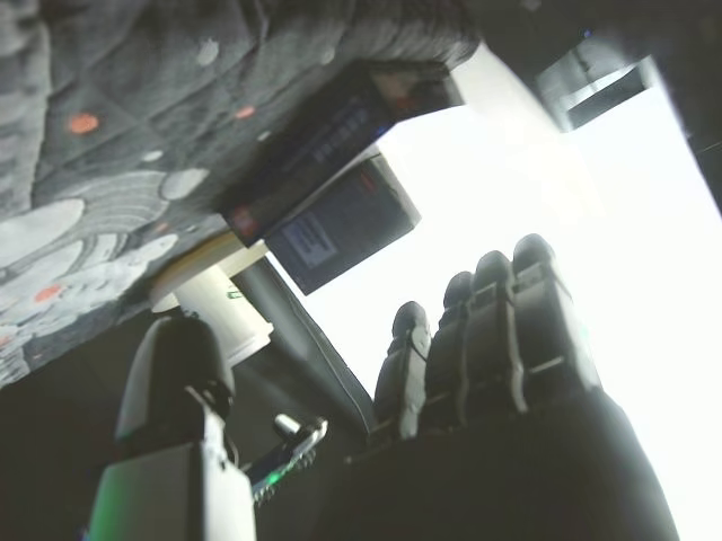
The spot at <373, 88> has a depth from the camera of 6.4 in.
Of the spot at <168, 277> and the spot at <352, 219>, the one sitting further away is the spot at <168, 277>.
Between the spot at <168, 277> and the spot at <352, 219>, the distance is 7.2 in.
